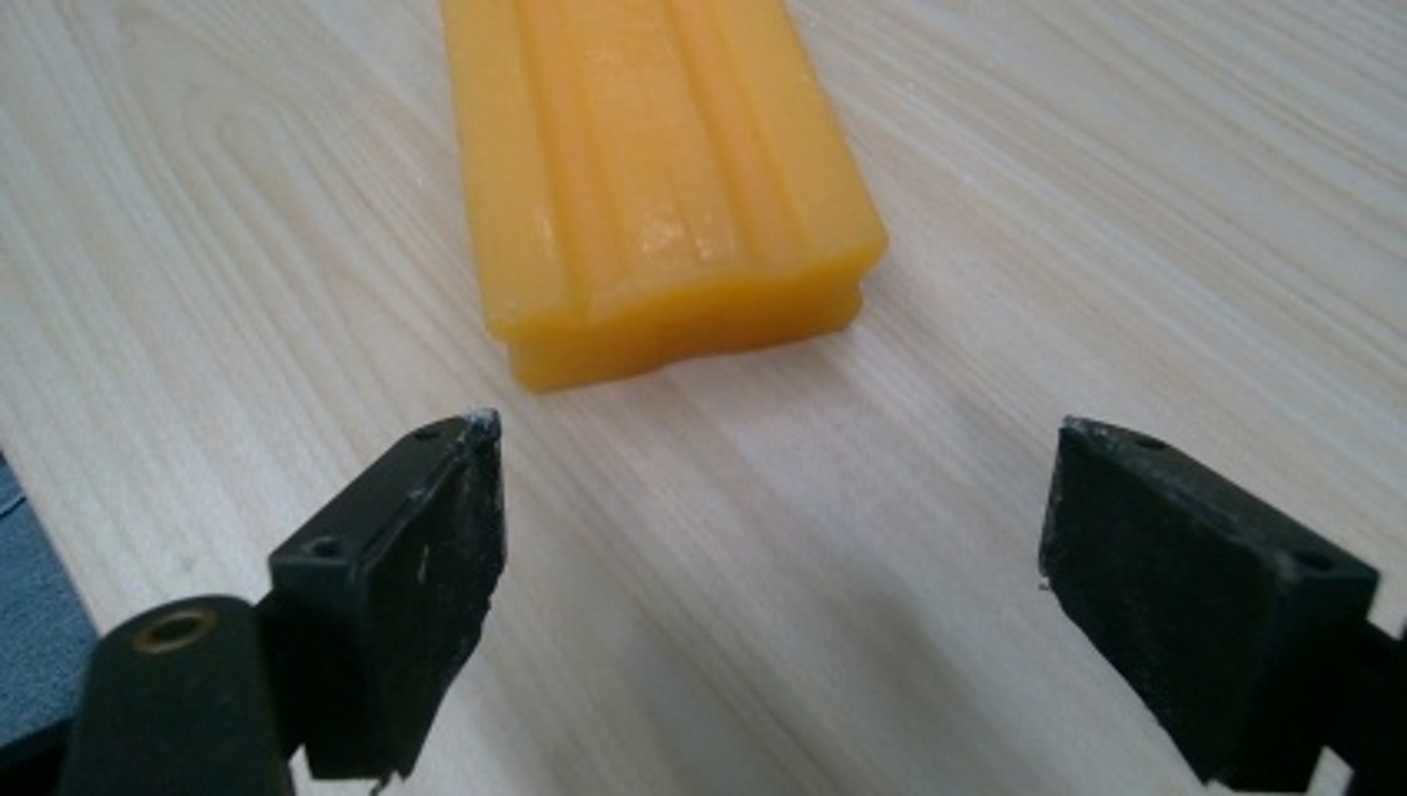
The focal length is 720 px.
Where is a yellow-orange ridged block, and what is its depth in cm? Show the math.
Pixel: (675, 230)
Endpoints: (470, 198), (849, 150)
Apparent size = √((849 − 470)² + (198 − 150)²) = 382 px
True size ≈ 7.0 cm
Distance = focal length × true size ÷ apparent size = 720 × 7.0 ÷ 382 = 13.2 cm
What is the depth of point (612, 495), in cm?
13.8
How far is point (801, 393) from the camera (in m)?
0.15
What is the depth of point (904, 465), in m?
0.14
